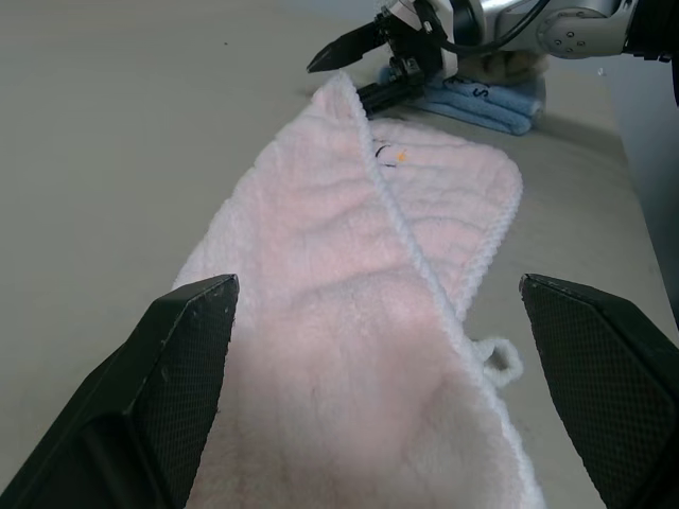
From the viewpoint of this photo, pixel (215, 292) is 8.9 cm away.
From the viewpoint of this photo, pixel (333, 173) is 26.6 cm away.
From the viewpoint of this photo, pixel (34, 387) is 14.0 cm away.
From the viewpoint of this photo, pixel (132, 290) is 18.2 cm away.
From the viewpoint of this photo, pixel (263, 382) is 15.1 cm away.
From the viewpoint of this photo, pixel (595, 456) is 7.3 cm away.
